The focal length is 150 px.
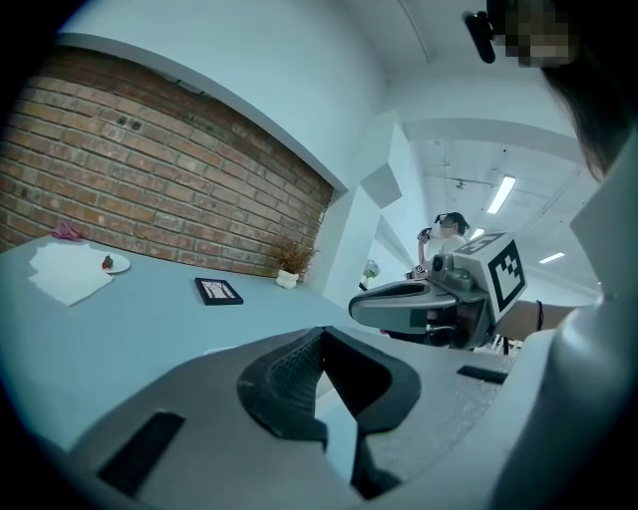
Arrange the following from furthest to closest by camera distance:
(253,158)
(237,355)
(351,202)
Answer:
1. (351,202)
2. (253,158)
3. (237,355)

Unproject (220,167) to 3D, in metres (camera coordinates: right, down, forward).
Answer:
(-0.410, -0.360, 0.507)

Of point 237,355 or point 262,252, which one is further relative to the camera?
point 262,252

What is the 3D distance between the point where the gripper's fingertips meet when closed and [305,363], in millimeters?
40

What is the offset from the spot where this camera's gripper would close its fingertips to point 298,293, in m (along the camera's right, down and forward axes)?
(-0.114, 0.141, 0.622)

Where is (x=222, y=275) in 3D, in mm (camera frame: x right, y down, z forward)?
(-408, 88, 567)

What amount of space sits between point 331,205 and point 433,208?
3772 mm

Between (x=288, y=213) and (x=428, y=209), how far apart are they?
3.775 m

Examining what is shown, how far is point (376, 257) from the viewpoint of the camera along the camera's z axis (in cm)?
190.0

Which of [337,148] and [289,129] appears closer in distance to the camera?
[289,129]

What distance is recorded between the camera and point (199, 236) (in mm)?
520

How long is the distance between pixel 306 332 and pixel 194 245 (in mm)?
659

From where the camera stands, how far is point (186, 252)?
49.3cm

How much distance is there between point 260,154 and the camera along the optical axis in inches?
23.92

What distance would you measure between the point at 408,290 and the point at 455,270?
0.200ft

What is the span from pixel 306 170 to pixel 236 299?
762 mm

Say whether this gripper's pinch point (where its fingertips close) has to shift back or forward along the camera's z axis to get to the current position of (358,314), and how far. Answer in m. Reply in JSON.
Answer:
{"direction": "forward", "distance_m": 0.034}

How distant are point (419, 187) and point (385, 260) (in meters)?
1.475

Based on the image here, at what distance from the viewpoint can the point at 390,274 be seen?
8.211 feet

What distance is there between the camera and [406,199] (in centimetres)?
180.6

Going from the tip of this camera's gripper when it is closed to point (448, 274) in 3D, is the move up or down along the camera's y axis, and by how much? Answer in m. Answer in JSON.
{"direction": "up", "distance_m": 0.031}

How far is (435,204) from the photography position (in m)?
3.110

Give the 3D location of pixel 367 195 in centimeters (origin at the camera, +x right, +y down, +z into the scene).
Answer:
(32.9, -41.0, 98.4)

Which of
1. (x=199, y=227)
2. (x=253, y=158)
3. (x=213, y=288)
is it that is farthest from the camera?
(x=253, y=158)

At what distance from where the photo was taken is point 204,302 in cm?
32.6

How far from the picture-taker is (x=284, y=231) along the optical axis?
32.19 inches

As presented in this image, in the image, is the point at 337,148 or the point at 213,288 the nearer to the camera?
the point at 213,288
